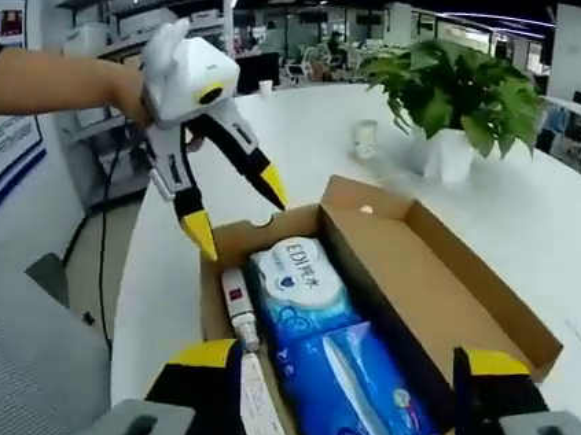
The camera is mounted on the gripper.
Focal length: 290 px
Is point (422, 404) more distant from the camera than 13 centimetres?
yes

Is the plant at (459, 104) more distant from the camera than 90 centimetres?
no

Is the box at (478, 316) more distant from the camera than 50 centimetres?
no

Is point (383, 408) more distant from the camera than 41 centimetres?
no

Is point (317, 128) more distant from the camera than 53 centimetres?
yes

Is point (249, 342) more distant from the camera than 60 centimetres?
no

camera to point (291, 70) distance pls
460.0 centimetres

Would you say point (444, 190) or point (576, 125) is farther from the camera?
point (576, 125)

